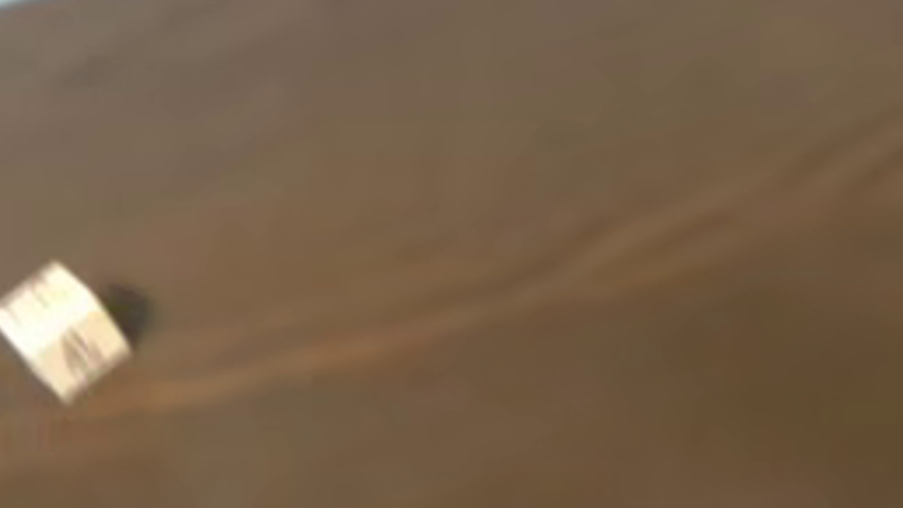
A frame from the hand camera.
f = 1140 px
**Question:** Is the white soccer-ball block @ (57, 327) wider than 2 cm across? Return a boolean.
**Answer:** true

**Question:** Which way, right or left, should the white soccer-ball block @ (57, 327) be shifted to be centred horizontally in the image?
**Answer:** right

